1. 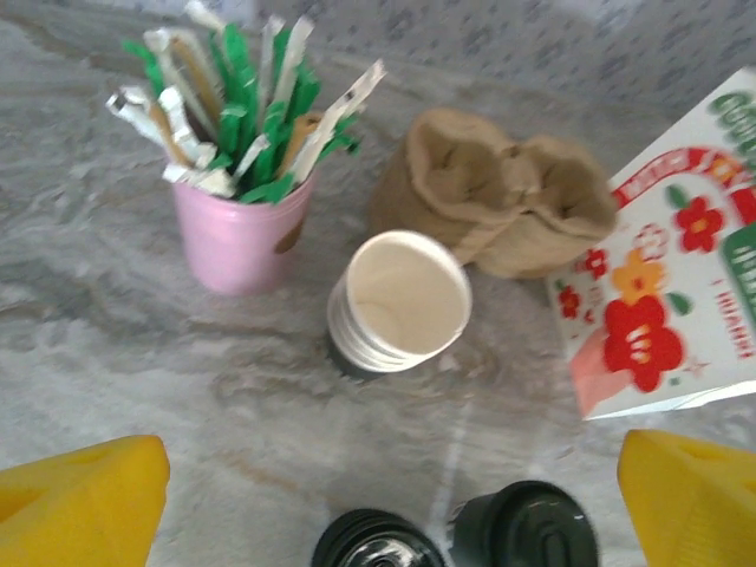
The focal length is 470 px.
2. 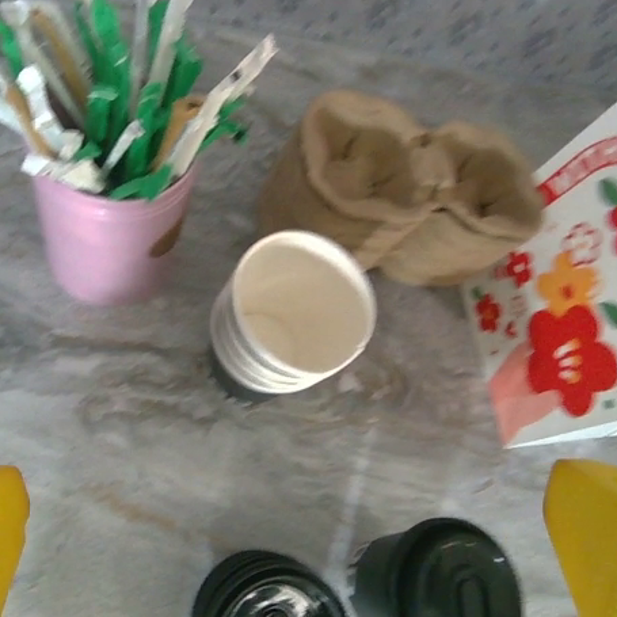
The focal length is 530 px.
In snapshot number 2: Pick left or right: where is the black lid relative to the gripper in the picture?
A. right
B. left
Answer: A
